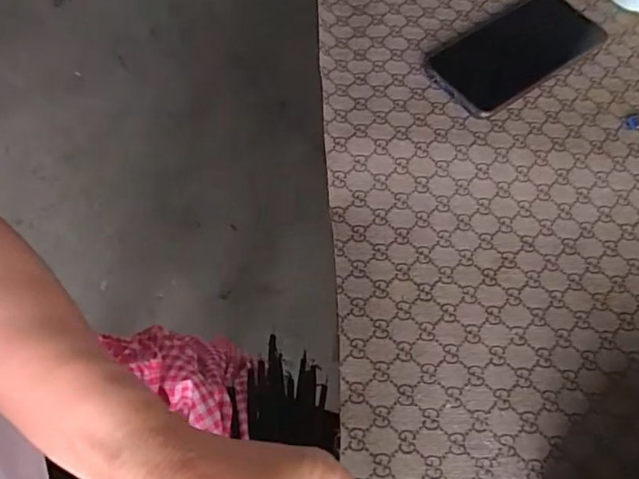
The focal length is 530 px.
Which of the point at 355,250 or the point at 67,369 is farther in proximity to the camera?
the point at 355,250

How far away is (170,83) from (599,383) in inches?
47.52

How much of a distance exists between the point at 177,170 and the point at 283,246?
1.007 ft

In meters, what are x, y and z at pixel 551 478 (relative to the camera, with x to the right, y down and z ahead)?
(0.141, 0.145, 0.315)

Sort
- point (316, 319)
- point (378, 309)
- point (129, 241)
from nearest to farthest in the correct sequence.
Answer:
point (378, 309), point (316, 319), point (129, 241)

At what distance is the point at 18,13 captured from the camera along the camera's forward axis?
1.322 m

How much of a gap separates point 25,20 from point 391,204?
131.0 cm

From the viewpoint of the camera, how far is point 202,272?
3.685ft

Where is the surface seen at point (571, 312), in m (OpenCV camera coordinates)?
(0.174, 0.051, 0.359)

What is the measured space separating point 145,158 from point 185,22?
1.224ft

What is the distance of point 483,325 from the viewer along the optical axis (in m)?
0.355

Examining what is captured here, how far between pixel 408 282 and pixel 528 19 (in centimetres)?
26.6

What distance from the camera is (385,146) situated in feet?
1.296

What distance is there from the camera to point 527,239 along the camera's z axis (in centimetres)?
38.0

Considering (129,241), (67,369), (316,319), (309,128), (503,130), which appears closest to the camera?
(67,369)

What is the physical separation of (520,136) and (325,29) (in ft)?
0.601

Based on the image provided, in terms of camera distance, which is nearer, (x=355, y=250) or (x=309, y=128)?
(x=355, y=250)

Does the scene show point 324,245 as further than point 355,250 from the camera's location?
Yes

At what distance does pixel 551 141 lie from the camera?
0.402 metres

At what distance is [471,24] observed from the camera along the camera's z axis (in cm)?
45.7

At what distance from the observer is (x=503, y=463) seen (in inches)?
12.57

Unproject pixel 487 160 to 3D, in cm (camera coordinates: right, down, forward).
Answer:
(12.7, -6.0, 39.6)

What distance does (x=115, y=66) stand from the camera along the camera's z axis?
130.0cm
